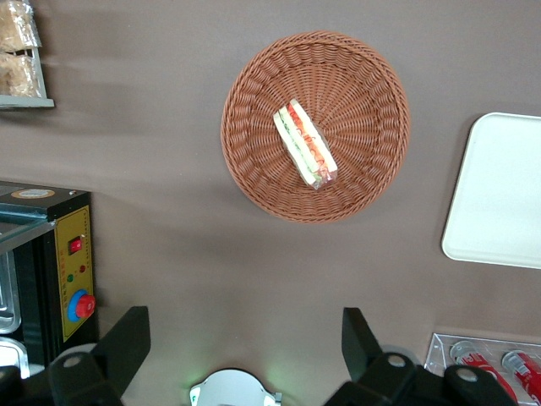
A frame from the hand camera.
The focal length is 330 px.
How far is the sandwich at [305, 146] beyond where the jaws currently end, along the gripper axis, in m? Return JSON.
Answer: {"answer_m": 0.338}
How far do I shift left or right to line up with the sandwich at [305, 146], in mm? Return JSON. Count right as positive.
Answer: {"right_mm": 62}
